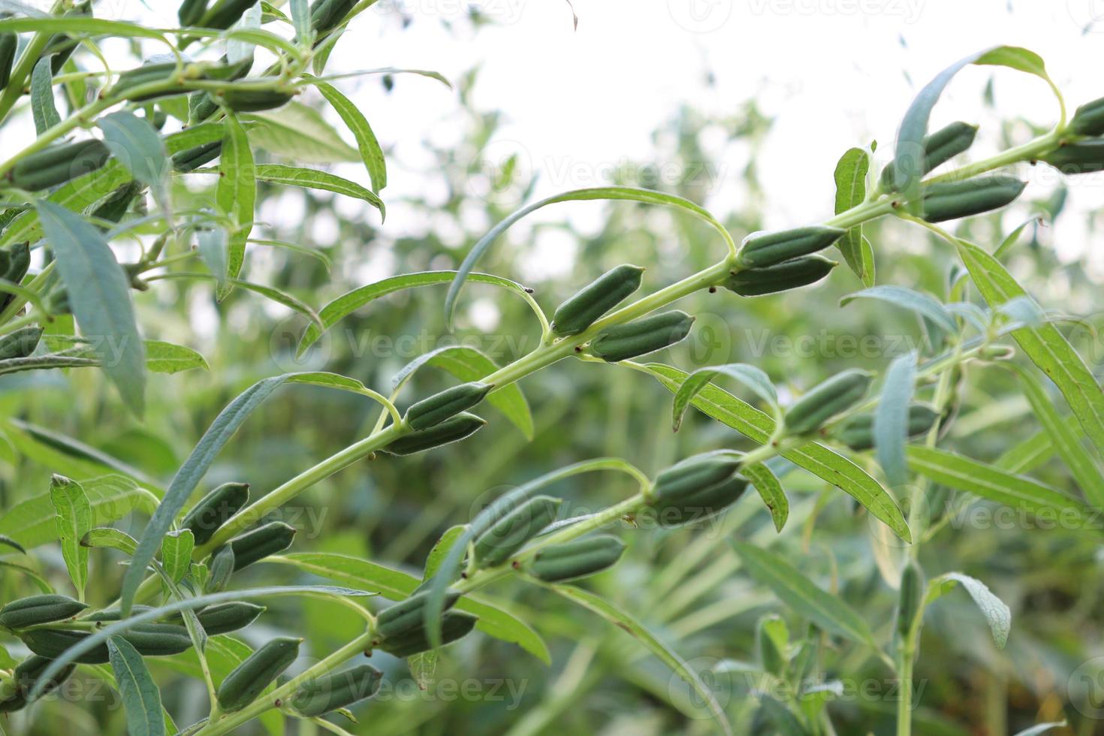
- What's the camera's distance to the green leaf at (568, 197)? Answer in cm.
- roughly 34.3 centimetres
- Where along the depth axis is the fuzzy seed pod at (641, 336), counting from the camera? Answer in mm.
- roughly 336 millimetres
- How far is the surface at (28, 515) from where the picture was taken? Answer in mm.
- roughly 405 millimetres
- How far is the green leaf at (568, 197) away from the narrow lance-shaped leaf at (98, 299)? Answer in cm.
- roughly 11.7 centimetres
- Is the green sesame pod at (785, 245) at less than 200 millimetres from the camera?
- no
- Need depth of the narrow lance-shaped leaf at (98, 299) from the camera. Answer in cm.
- roughly 28.3 centimetres
